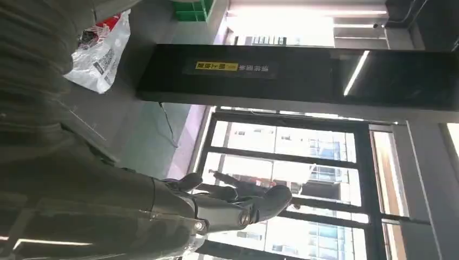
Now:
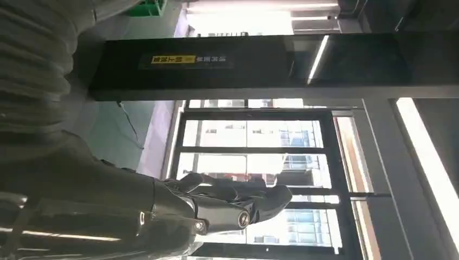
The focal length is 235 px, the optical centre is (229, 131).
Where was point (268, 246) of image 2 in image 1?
[286, 257]
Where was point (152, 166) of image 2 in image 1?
[181, 164]
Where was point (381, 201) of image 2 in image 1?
[418, 228]
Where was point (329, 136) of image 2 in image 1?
[364, 151]
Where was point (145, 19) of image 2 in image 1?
[191, 24]
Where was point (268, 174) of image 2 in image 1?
[293, 183]
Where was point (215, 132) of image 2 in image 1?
[243, 135]
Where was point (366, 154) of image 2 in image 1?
[403, 175]
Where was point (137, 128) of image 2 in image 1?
[173, 127]
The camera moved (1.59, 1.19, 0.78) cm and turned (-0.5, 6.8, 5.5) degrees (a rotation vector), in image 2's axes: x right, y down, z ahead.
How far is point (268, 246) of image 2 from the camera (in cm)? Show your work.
Match in image 1: (286, 257)
Lens distortion: small
With the camera's turn undone = (286, 257) rotated by (0.5, -6.8, -5.5) degrees = (268, 247)
Parallax in y = 247 - 246 = 1 px, too small to triangulate
Depth ~ 233.0 cm
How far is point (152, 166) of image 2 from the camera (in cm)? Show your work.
Match in image 1: (181, 164)
Lens distortion: small
With the camera's turn undone = (181, 164) rotated by (0.5, -6.8, -5.5) degrees = (155, 169)
Parallax in x = 155 - 152 = 3 px, too small to triangulate
Depth ~ 259.1 cm
